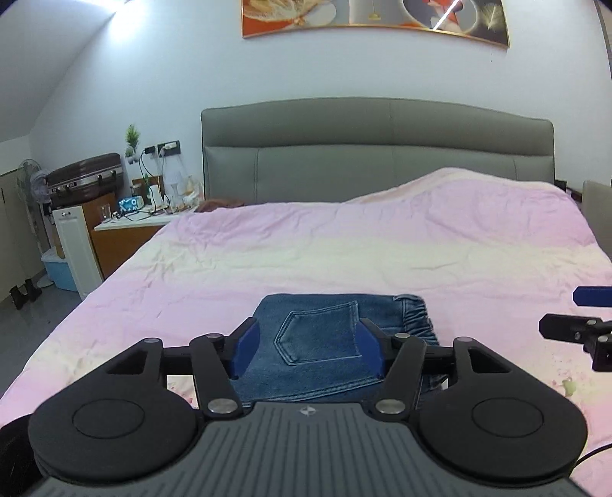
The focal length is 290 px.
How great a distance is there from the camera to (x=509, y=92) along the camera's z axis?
3.481 ft

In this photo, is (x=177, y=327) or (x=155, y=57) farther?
(x=155, y=57)

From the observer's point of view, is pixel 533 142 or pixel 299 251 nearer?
pixel 299 251

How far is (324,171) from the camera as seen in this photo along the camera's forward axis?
4.061 ft

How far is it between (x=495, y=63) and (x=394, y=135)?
31.03 inches

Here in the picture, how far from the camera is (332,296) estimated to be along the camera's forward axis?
50.7 centimetres

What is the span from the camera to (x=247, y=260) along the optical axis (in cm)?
74.8

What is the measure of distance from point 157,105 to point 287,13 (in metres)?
0.980

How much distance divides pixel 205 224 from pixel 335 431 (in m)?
0.933

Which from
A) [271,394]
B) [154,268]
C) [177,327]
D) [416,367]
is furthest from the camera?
[154,268]

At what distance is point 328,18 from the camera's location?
41.78 inches

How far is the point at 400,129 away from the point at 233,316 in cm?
110.9

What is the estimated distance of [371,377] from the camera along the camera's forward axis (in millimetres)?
333

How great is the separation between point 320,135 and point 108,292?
1.087m

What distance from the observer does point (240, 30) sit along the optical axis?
1187 mm

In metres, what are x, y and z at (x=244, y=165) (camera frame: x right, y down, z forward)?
(-0.322, -0.434, 1.310)

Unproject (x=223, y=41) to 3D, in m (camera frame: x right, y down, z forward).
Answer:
(-0.493, -1.219, 1.224)

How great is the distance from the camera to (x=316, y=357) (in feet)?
1.306

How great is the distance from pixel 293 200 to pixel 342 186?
0.229 meters

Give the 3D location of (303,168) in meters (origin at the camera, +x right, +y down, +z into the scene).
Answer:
(-0.030, -0.394, 1.254)

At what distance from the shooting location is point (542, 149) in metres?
1.044

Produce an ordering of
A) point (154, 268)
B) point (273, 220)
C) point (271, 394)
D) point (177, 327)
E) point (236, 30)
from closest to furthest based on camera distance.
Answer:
1. point (271, 394)
2. point (177, 327)
3. point (154, 268)
4. point (273, 220)
5. point (236, 30)

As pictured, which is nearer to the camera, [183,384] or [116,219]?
[183,384]
